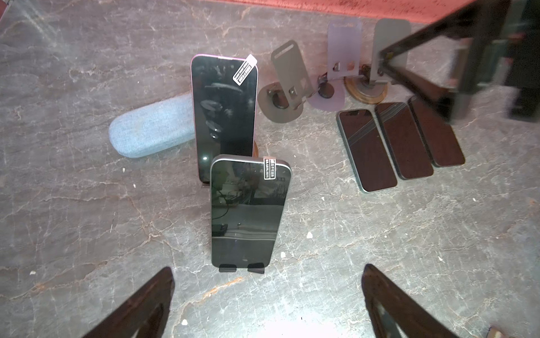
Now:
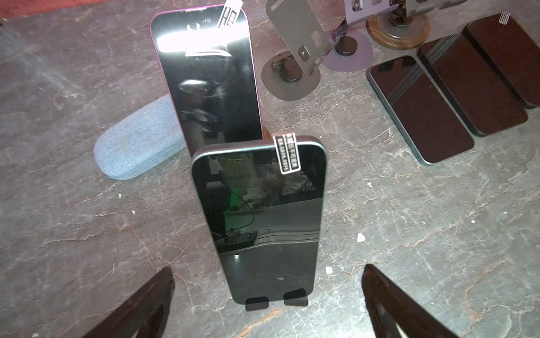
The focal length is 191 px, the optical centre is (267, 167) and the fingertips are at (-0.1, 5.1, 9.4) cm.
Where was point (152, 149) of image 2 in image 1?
[161, 138]
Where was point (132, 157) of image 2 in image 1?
[143, 141]
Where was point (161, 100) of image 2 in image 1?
[175, 99]
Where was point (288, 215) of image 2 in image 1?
[256, 213]
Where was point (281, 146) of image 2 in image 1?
[267, 164]
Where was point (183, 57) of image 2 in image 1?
[209, 85]
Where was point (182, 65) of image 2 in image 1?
[207, 90]
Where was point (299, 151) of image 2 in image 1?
[276, 168]
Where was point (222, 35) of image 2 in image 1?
[239, 78]
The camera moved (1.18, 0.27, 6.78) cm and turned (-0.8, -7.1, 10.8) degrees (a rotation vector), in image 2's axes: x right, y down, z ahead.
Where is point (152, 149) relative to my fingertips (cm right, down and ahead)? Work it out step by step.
Match in image 1: (161, 138)
Lens distortion: small
Corrected for the turn = (161, 138) rotated by (0.8, 7.1, -10.8) degrees = (186, 154)
Disparity in x = 186 - 152 = 34 px
Pixels from centre = 186 - 267 = -81 px
Depth = (focal length * move right - pixels from centre * move ahead) / disparity = (191 * 1.18 - (-81) * 6.78) / 34 = (225.38 - (-549.18)) / 34 = 774.56 / 34 = 22.8 cm
Right of the camera ~ -13.8 cm
Down from the camera ~ -2.0 cm
From the fingertips = (right, down, depth) - fingertips = (-13.8, -2.0, 22.8) - (-0.1, 5.1, 9.4) = (-13.7, -7.1, 13.4) cm
Is that point where the fingertips would close? no
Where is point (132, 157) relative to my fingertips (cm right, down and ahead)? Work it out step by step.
Match in image 1: (143, 141)
Lens distortion: small
Corrected for the turn = (143, 141) rotated by (0.8, 7.1, -10.8) degrees = (171, 160)
Disparity in x = 171 - 132 = 39 px
Pixels from centre = 171 - 267 = -96 px
Depth = (focal length * move right - pixels from centre * move ahead) / disparity = (191 * 1.18 - (-96) * 6.78) / 39 = (225.38 - (-650.88)) / 39 = 876.26 / 39 = 22.5 cm
Right of the camera = (x - centre x) * depth / focal length = (132 - 267) * 22.5 / 191 = -15.9 cm
Down from the camera = (y - centre y) * depth / focal length = (157 - 167) * 22.5 / 191 = -1.2 cm
From the fingertips = (right, down, depth) - fingertips = (-15.9, -1.2, 22.5) - (-0.1, 5.1, 9.4) = (-15.8, -6.3, 13.1) cm
Is that point where the fingertips would close? no
